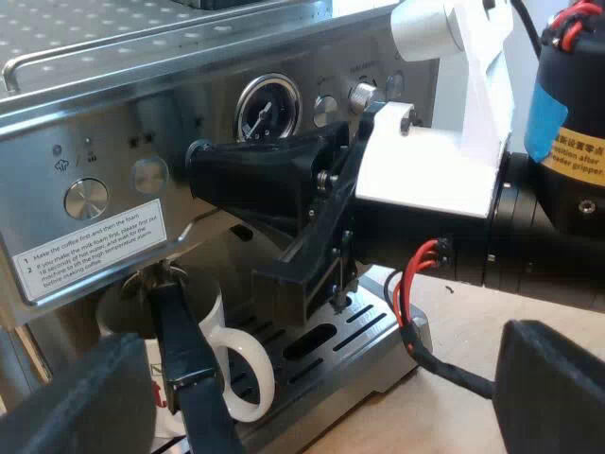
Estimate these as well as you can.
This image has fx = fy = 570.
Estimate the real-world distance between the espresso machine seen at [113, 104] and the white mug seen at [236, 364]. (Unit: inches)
Roughly 10.6 in in a straight line.
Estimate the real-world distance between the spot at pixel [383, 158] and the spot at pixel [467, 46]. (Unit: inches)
Roughly 1.9 in in a straight line.
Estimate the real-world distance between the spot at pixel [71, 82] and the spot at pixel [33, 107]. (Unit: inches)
Roughly 0.7 in in a straight line.
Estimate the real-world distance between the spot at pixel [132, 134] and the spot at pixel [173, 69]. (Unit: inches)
Roughly 1.3 in in a straight line.
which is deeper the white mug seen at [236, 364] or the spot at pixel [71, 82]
The white mug seen at [236, 364], by depth.
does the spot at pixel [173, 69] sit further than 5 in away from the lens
yes
